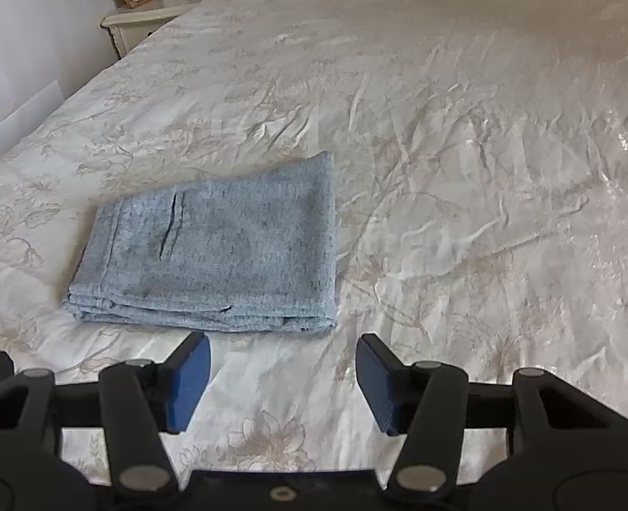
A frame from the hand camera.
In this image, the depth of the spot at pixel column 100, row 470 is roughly 14.8 in.
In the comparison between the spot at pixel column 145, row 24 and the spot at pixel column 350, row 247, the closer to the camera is the spot at pixel column 350, row 247.
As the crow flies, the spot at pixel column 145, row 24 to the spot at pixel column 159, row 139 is 45.3 in.
